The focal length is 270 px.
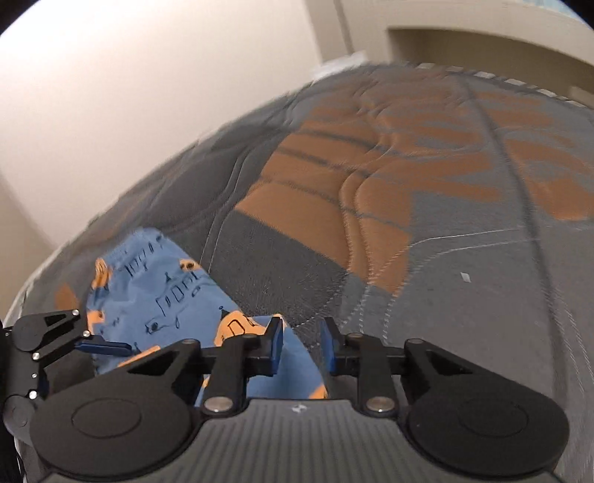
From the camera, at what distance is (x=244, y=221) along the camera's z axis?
35.4cm

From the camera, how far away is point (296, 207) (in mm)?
341

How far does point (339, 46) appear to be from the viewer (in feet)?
4.472

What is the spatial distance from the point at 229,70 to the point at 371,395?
5.360 ft

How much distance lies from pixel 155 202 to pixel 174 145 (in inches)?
39.55

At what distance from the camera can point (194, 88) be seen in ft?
3.832

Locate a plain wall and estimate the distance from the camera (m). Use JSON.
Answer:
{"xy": [148, 111], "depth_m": 1.096}

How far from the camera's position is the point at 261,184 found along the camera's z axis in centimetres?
40.6

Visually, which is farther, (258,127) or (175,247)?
(258,127)

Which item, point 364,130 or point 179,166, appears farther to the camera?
point 179,166

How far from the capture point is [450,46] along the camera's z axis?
3.599 feet

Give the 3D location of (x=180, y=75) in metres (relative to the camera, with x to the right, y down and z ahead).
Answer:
(-0.617, -0.960, 1.092)

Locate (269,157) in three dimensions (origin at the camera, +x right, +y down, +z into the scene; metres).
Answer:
(-0.053, -0.182, 0.464)

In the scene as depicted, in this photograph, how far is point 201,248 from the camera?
345 millimetres

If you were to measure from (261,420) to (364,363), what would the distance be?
3.6 cm

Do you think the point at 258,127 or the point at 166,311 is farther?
the point at 258,127

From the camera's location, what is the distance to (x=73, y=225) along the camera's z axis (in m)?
1.116

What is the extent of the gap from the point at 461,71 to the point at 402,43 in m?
0.830

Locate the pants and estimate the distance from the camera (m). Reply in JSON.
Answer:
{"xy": [156, 297], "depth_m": 0.258}
